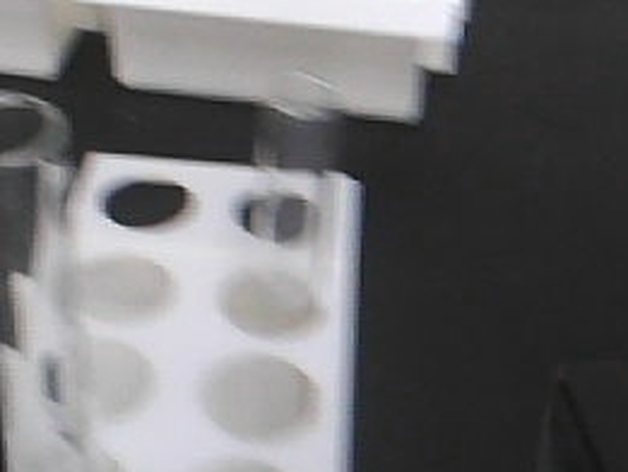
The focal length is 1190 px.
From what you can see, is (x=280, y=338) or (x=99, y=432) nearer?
(x=99, y=432)

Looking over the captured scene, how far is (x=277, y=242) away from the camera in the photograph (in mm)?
258

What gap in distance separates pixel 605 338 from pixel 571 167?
99 millimetres

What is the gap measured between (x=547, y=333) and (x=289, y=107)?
0.19 metres

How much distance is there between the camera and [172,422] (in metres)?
0.24

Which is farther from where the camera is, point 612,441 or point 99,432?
point 99,432

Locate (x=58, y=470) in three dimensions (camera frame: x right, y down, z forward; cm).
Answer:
(-4.6, 4.2, 21.9)

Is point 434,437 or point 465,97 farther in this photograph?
point 465,97

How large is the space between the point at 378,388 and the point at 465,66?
208mm

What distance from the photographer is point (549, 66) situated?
546 mm

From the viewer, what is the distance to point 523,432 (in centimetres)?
37.2

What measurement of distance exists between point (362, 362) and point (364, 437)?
3.1 centimetres

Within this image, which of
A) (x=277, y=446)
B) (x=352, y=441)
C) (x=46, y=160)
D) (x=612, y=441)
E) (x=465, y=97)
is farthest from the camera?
(x=465, y=97)

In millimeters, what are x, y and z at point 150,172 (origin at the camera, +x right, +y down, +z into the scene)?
(-42, -16, 307)

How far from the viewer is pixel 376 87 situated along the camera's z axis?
49.1cm

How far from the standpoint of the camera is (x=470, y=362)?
39.4cm

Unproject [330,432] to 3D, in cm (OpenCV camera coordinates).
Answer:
(0.3, 3.9, 24.1)

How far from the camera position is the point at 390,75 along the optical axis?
485 mm

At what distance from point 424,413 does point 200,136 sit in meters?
0.17

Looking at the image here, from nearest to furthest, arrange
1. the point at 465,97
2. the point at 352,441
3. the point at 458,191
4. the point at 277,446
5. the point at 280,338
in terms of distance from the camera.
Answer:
the point at 277,446
the point at 280,338
the point at 352,441
the point at 458,191
the point at 465,97

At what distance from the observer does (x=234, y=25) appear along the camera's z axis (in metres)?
0.48

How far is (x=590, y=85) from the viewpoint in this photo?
534 millimetres
